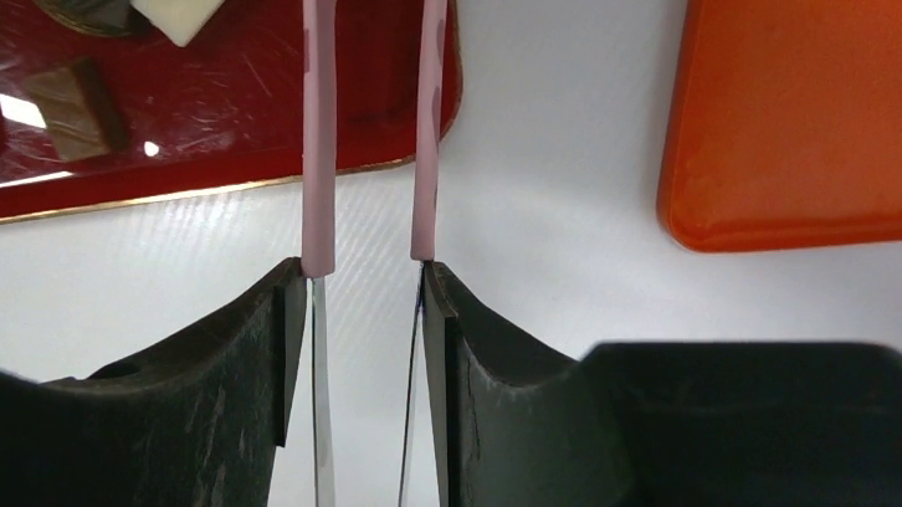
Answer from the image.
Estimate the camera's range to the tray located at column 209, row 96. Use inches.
Its depth is about 8.0 in.
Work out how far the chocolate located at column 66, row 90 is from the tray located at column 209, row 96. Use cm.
Around 4.7 cm.
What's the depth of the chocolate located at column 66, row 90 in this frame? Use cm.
I'd say 18.5 cm.
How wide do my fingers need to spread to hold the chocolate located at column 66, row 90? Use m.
0.024 m wide.
